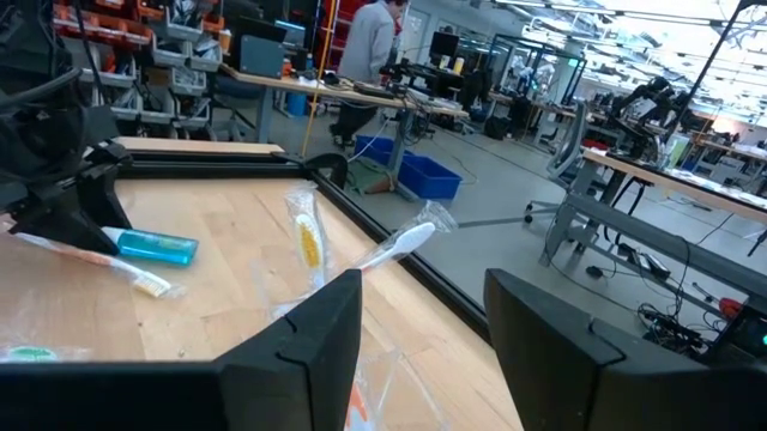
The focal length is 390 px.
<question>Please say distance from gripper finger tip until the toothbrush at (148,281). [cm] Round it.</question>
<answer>35 cm.</answer>
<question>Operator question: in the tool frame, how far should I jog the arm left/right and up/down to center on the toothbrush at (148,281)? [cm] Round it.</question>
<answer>24 cm to the left and 13 cm down.</answer>
